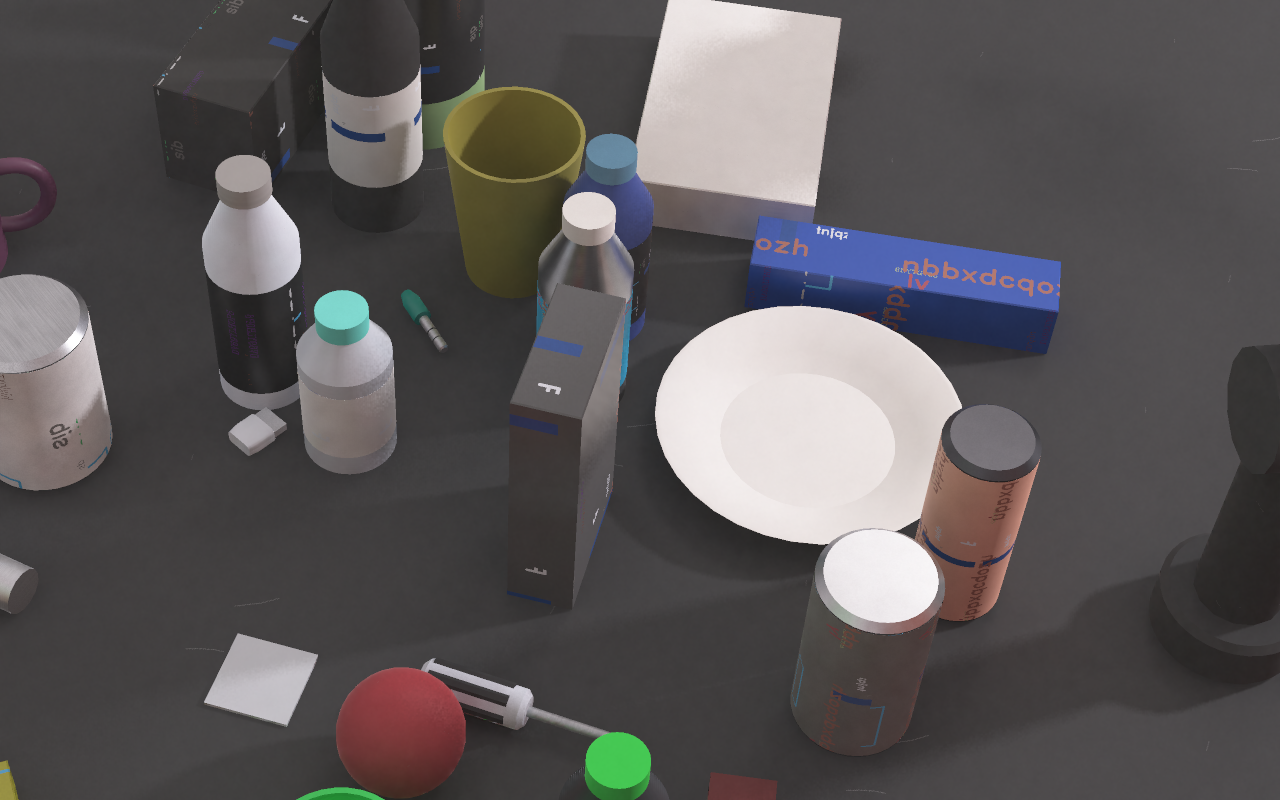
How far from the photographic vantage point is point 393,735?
107.9 centimetres

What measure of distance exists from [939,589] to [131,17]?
76.6cm

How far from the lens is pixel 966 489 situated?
1129mm

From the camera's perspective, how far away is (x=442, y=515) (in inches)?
49.14

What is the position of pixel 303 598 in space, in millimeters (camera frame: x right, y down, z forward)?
(-188, 111, 1205)

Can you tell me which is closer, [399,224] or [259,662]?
[259,662]

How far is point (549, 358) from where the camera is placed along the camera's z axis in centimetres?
111.0

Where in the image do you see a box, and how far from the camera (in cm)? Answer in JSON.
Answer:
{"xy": [736, 116], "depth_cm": 143.1}

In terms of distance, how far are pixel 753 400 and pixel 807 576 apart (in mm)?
131

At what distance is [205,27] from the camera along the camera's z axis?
4.587 ft

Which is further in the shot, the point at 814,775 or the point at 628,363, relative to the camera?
the point at 628,363

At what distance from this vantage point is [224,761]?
113.4 cm

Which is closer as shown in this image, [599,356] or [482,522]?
[599,356]

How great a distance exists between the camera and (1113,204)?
1452mm

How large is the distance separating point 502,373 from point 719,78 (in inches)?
10.90

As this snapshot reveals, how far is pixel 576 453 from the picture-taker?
110.6 centimetres

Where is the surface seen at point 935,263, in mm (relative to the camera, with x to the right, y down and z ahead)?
(185, -85, 1349)

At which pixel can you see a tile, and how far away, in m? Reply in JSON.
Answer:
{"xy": [261, 680], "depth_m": 1.165}

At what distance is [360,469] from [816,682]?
1.019ft
